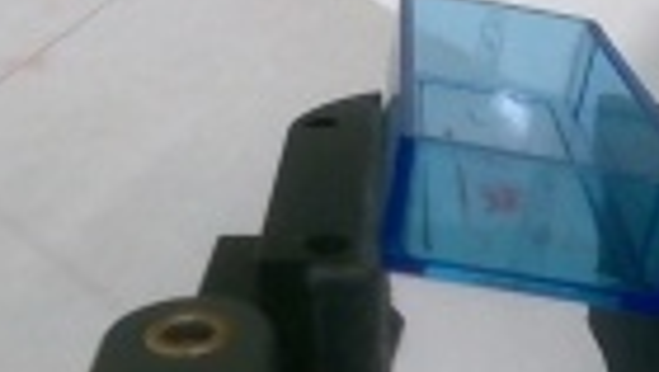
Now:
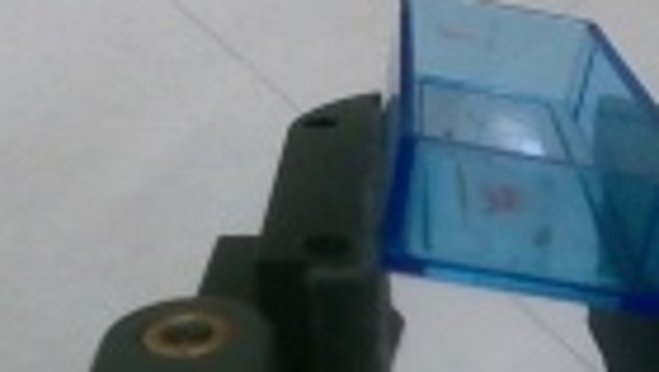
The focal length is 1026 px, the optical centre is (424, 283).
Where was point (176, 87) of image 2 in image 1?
[32, 334]
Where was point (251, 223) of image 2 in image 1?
out of view
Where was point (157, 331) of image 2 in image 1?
on the gripper
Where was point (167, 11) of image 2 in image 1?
[18, 248]
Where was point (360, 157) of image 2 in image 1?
on the gripper
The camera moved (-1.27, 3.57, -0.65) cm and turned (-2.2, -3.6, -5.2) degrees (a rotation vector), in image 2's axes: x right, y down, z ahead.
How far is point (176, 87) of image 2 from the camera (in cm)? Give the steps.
Same point in image 1: (32, 334)
Lens distortion: small
Without the rotation = (32, 334) rotated by (2.2, 3.6, 5.2) degrees = (103, 262)
Shift in y = 262 - 87 = 175 px
Pixels from centre = 262 - 283 = -21 px
Depth = (focal length * move down - pixels from centre * move ahead) / shift = (1026 * 3.57 - (-21) * (-0.65)) / 175 = (3662.82 - 13.65) / 175 = 3649.17 / 175 = 20.9 cm
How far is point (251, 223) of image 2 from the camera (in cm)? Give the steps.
Same point in image 1: out of view, so can't triangulate
Depth by eye ≈ 19.4 cm
